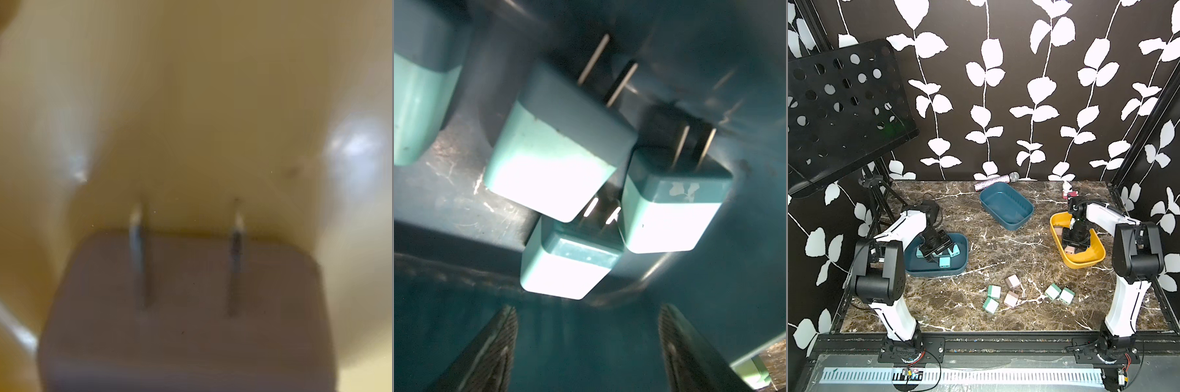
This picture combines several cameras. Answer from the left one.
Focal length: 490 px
Input: Any idea how far pixel (201, 9) is from pixel (168, 388)? Report lengths in inches. Answer in JSON.
Output: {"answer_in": 2}
Input: Any idea how far pixel (201, 319) is from pixel (164, 122)? Report lengths in inches. Answer in JSON.
Output: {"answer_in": 1}
Input: Any idea how far pixel (227, 200) is from the pinkish beige plug @ (184, 348)? Report lengths in inches. Answer in JSON.
Output: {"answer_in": 1}
Input: Tell me if the pinkish beige plug @ (184, 348) is nearer to the camera than 7in. Answer in JSON.
Output: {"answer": true}
Input: depth of pixel (168, 388)
Report lengths in inches. Answer in JSON.
Output: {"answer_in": 3}
